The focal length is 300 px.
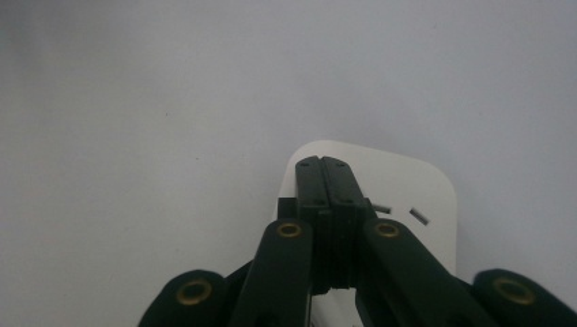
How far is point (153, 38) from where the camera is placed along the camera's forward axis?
0.186m

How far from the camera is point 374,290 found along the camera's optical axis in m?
0.064

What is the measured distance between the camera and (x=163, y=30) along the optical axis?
0.189m

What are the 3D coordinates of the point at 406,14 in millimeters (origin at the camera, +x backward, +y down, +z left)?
(-200, -101, -80)

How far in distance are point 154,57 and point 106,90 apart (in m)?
0.034

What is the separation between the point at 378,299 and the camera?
62 mm

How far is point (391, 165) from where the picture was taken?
0.118 m

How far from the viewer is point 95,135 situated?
15.7 centimetres

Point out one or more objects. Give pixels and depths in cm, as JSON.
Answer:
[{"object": "power strip", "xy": [414, 184], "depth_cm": 11.5}]

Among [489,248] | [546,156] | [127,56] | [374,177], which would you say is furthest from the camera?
[127,56]

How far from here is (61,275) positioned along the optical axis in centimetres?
12.9

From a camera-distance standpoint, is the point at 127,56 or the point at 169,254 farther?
the point at 127,56

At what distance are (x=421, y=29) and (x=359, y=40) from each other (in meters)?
0.043

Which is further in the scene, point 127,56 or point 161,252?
point 127,56

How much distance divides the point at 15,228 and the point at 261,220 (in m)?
0.114

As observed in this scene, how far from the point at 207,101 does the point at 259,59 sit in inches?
1.66

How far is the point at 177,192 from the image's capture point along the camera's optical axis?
0.477 ft

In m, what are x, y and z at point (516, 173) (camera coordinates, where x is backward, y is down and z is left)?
(-0.153, 0.005, -0.119)
